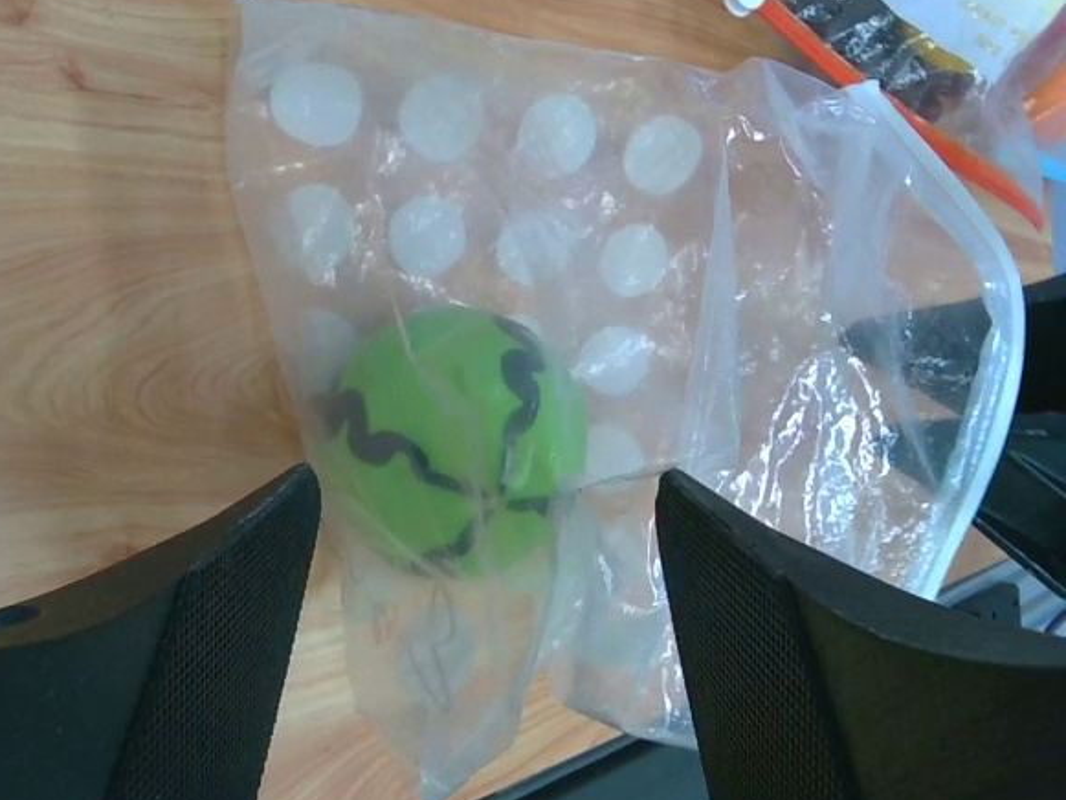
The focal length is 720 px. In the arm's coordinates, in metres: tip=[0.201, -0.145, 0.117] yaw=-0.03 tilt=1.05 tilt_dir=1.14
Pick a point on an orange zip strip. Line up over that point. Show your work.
Orange zip strip: at (999, 184)
Spot straight below the gripper: (318, 469)
Offset right in the picture: about 0.350 m
Offset up in the picture: about 0.149 m
Picture right, in the arm's axes = (cos(yaw), sin(yaw)) = (cos(-0.03), sin(-0.03)) = (1.000, -0.030)
Picture up, in the arm's axes = (-sin(yaw), cos(yaw)) = (0.030, 1.000)
Move = offset right * picture right + offset up * picture up = 0.350 * (1.000, -0.030) + 0.149 * (0.030, 1.000) = (0.354, 0.138) m
Goal = tip + move = (0.201, -0.145) + (0.354, 0.138) = (0.555, -0.007) m
Length of the move = sqrt(0.354^2 + 0.138^2) = 0.380 m
Lined up to begin with (within 0.02 m)? 0.380 >= 0.02, so no
